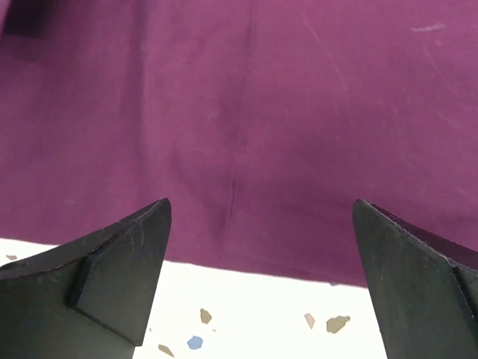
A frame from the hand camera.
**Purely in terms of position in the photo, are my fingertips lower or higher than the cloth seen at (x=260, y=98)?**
lower

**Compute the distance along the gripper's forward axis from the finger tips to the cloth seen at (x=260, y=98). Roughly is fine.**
9 centimetres

